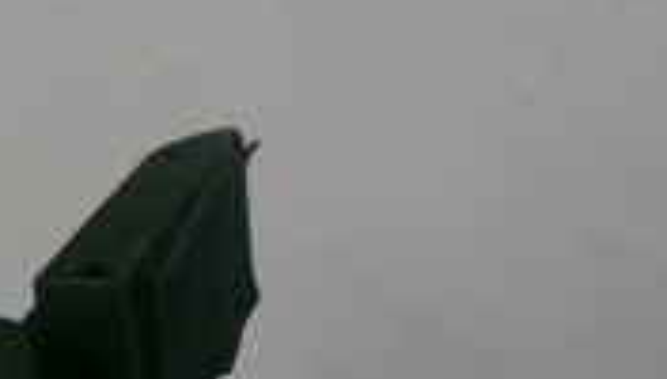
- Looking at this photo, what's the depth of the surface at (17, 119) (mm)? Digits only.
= 268
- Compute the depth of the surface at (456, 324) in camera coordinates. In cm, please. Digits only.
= 17.4
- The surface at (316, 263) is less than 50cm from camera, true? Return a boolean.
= True
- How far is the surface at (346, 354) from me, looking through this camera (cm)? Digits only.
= 17.6
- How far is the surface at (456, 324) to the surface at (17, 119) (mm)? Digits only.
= 164
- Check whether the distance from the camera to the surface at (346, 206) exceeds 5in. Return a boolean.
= True
